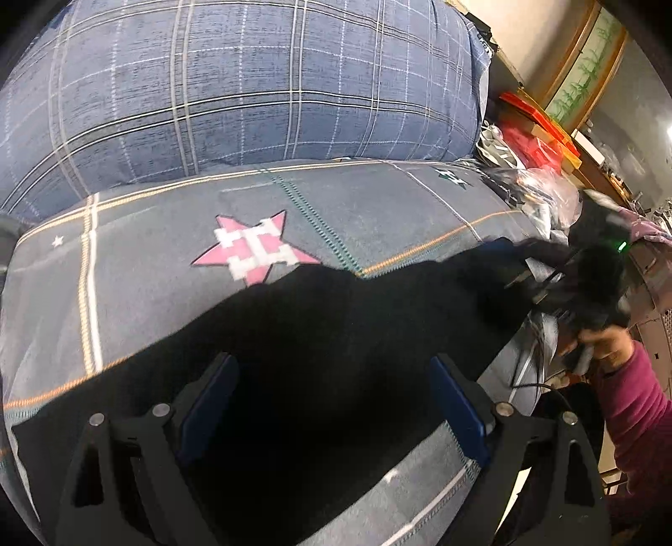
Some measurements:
the big blue plaid duvet located at column 252, row 84 range from camera: 243 mm
Distance (the surface at column 171, row 370, the grey patterned bed cover located at column 147, row 261): 110 mm
depth to the grey patterned bed cover located at column 147, row 261: 179 mm
distance to the surface at column 489, row 200 minus distance to the surface at column 159, row 340: 339 mm
3D dist the surface at column 489, row 200 to the surface at column 289, row 357: 553 mm
the surface at column 171, row 370 distance to camera: 124 mm
extra camera distance the surface at column 339, row 241 compared to the surface at column 289, row 357: 96 mm
the surface at column 261, row 265 depth estimate: 207 mm
